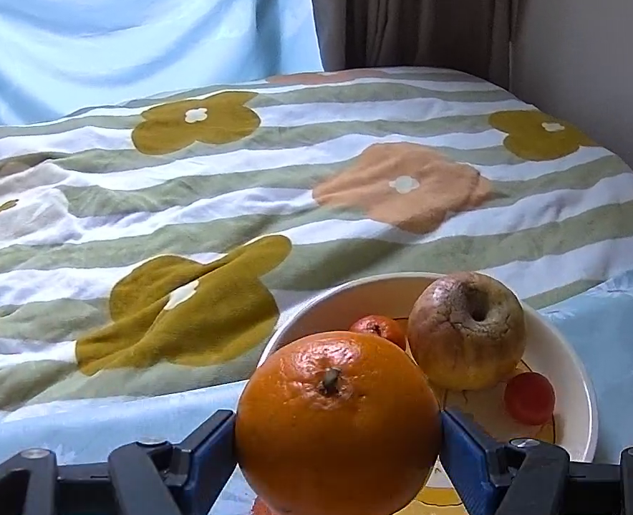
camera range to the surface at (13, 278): 72 centimeters
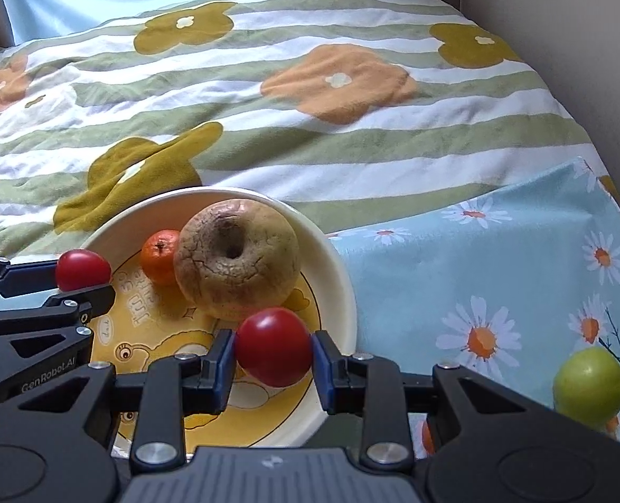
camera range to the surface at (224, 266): 20 centimeters
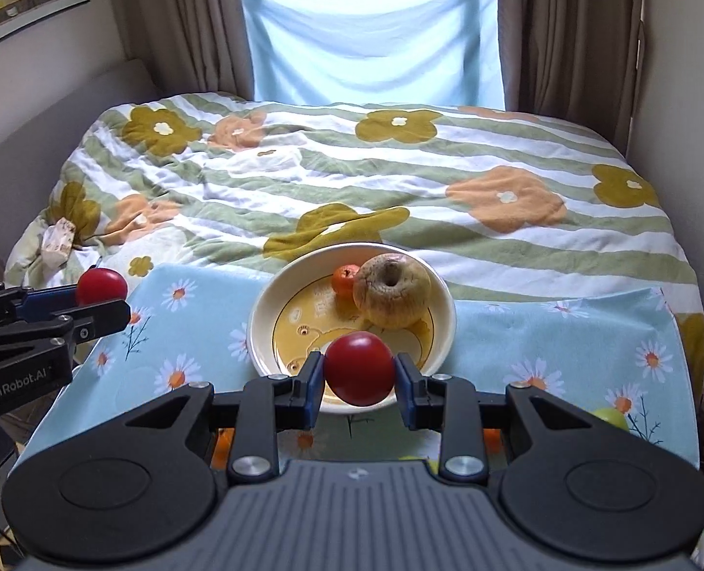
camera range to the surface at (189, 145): 113 centimeters
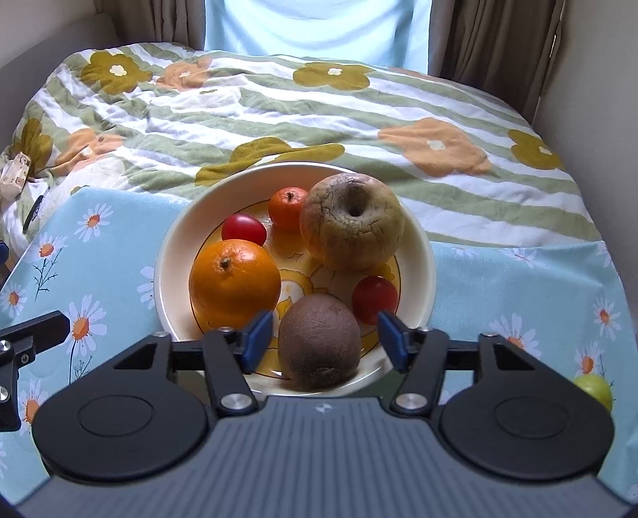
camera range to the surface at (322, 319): 16 centimeters
